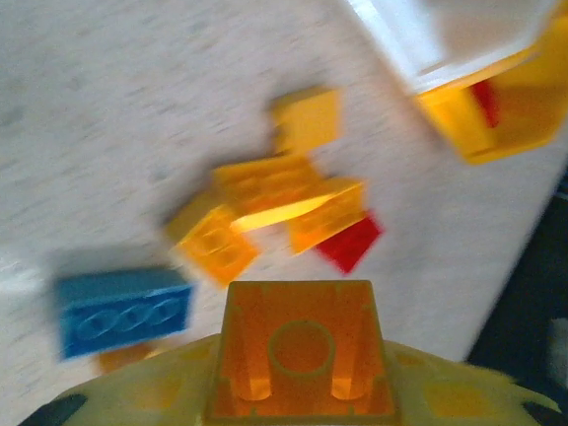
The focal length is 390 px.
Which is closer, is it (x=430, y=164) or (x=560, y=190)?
(x=430, y=164)

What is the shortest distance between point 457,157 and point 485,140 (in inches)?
2.80

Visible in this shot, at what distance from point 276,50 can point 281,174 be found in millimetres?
66

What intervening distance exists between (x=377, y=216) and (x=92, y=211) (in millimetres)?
225

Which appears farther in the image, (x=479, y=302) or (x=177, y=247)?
(x=479, y=302)

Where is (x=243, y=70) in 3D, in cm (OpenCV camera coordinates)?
(-2.1, -7.4, 20.0)

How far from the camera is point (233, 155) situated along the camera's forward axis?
217mm

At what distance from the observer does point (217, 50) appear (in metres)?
0.188

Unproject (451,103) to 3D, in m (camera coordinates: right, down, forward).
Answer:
(0.114, -0.075, 0.257)

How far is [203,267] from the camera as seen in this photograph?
20.8 centimetres

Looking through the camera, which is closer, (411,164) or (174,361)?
(174,361)

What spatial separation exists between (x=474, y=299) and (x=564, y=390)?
226 millimetres

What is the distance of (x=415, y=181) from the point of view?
344mm

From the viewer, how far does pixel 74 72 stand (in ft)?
0.513

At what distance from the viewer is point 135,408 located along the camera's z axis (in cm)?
6.2

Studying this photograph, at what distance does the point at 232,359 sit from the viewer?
0.080 m

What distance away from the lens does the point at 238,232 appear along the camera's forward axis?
8.33 inches

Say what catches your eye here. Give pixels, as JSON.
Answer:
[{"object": "yellow-orange brick", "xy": [303, 351]}]
